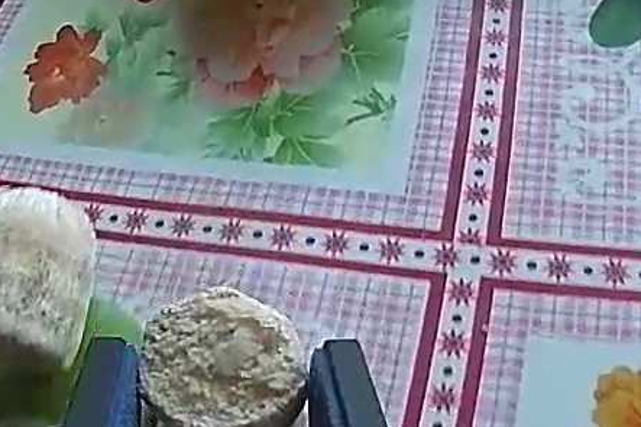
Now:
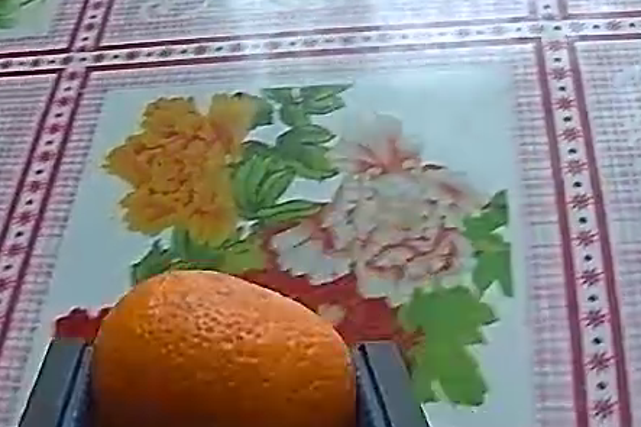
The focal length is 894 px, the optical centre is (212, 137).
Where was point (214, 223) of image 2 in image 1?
out of view
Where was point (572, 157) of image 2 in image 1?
out of view
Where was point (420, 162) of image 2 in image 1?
out of view
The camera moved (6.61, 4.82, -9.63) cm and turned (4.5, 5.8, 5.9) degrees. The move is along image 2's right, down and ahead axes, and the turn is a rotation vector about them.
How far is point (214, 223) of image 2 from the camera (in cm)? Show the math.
In image 1: out of view, so can't triangulate
Estimated depth ≈ 19.2 cm
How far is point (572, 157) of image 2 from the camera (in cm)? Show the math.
In image 1: out of view, so can't triangulate
Estimated depth ≈ 17.9 cm
